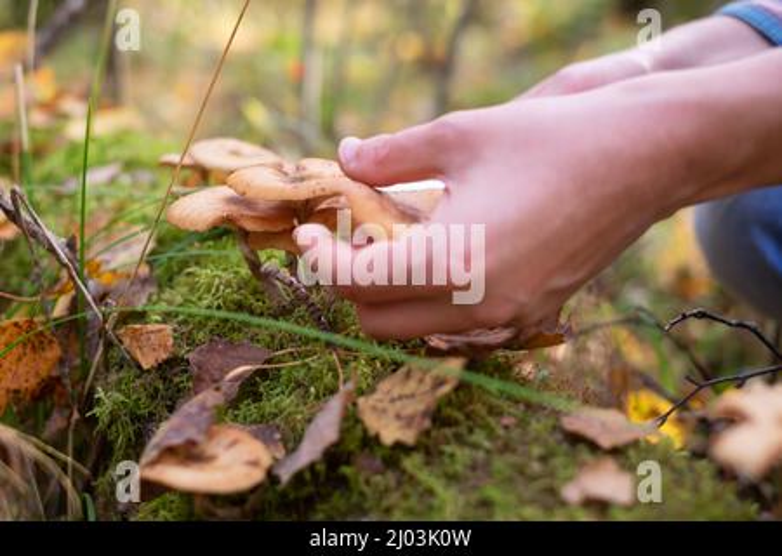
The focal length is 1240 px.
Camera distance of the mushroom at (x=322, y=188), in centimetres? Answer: 44.9 centimetres.
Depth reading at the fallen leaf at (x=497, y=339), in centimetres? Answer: 45.7 centimetres.
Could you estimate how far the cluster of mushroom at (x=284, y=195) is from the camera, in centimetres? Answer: 45.2 centimetres.
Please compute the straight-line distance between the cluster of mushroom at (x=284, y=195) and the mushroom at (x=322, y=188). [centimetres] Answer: 1.4 centimetres.
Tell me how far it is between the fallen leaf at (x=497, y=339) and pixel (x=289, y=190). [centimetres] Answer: 9.4 centimetres.
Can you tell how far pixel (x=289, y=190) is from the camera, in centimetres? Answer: 45.1 centimetres.
